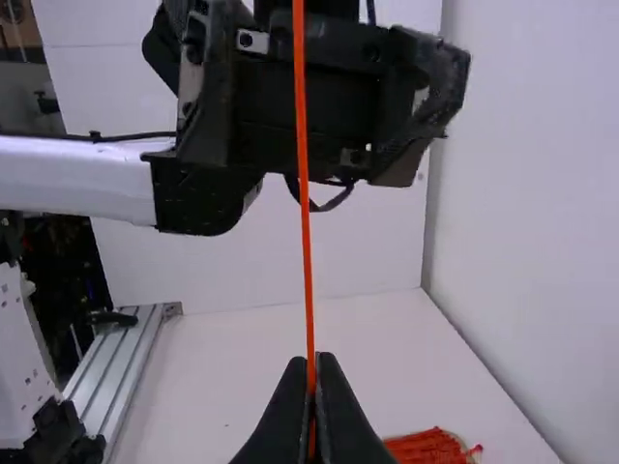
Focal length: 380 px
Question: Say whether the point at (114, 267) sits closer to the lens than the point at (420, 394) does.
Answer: no

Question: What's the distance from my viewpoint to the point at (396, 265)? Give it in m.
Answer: ~0.978 m

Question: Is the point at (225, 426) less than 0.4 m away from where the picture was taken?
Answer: no

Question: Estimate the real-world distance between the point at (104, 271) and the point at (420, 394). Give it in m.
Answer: ~0.726 m

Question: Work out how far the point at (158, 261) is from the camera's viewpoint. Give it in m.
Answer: ~0.875 m

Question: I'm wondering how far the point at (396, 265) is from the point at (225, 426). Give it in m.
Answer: ~0.559 m

